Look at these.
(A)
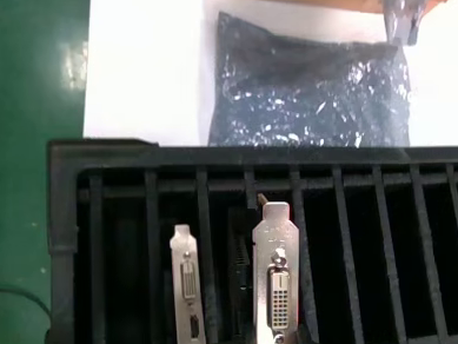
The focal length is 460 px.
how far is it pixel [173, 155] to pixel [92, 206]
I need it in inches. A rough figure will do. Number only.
3
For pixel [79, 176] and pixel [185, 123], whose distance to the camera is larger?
pixel [185, 123]
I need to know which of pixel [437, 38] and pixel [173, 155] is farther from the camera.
pixel [437, 38]
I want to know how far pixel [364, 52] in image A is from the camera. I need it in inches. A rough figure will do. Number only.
21
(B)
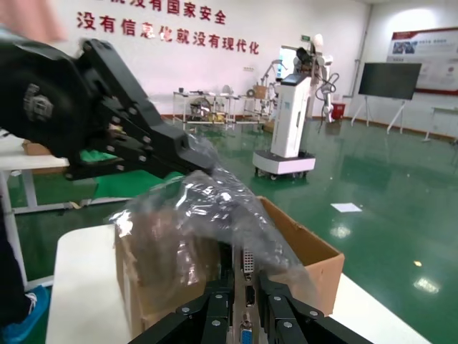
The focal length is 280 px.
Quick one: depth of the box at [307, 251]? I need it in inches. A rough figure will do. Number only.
20
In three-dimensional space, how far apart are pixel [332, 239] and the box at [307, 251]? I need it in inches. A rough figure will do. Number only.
70
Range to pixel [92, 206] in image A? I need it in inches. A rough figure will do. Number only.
13
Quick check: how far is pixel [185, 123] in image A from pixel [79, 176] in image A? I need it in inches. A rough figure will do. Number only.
8
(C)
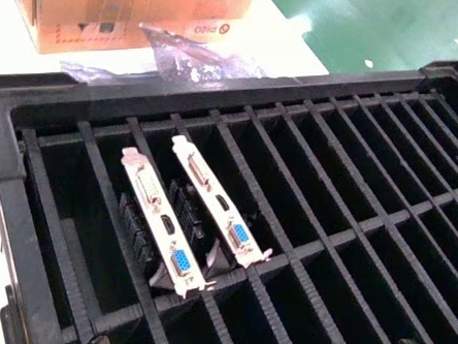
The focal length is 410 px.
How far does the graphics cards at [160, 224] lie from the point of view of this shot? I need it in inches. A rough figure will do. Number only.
10
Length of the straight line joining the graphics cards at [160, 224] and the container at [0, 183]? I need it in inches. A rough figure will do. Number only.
4
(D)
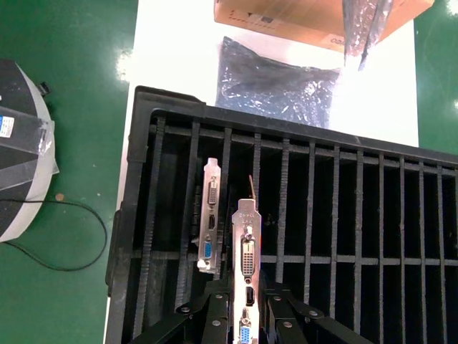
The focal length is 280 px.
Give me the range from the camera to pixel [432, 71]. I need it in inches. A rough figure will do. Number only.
65
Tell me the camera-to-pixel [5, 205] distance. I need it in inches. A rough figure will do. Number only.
28
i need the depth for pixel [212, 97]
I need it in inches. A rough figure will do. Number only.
18
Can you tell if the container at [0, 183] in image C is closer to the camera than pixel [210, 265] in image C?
yes
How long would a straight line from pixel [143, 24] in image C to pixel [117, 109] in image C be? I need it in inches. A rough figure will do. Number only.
11
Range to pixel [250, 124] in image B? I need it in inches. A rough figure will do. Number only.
250
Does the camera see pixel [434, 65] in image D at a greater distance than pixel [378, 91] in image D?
yes
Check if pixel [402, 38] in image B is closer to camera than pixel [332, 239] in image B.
no
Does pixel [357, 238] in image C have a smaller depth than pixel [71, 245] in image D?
yes
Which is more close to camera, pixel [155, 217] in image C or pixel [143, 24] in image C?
pixel [155, 217] in image C
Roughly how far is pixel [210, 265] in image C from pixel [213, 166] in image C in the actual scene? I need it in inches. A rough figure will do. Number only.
4
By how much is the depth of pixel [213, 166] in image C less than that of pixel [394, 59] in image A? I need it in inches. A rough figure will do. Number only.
7
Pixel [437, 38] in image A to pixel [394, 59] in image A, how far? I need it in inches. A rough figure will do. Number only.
5
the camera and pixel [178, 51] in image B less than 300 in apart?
yes
